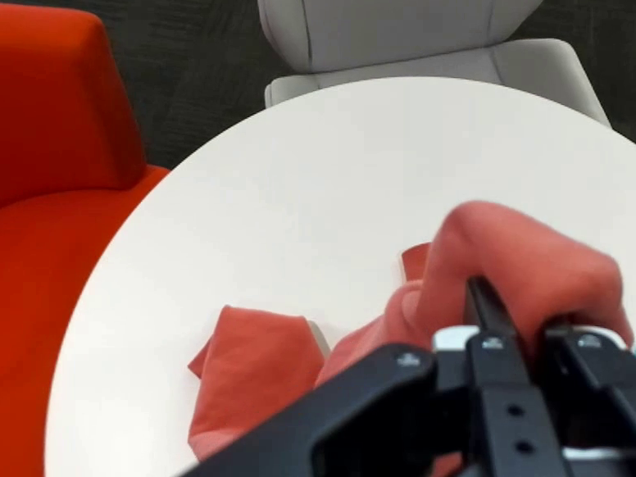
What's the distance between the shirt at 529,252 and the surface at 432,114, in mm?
833 millimeters.
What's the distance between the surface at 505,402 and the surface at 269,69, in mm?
2122 millimeters.
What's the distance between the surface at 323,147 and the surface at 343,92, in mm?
115 millimeters.
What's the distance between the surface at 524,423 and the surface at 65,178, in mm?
1212 millimeters.
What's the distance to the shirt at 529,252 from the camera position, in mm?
150 millimeters.
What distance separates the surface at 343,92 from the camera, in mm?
979 millimeters.
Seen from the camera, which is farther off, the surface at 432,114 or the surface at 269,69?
The surface at 269,69.
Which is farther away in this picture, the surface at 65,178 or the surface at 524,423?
The surface at 65,178.
